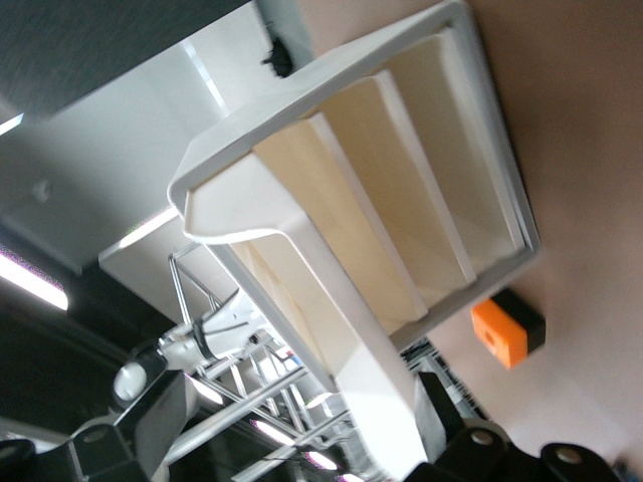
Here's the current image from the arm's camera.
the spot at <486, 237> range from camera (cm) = 46.1
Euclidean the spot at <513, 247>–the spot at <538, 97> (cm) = 18.0
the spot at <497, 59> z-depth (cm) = 33.2
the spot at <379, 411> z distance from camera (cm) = 35.2
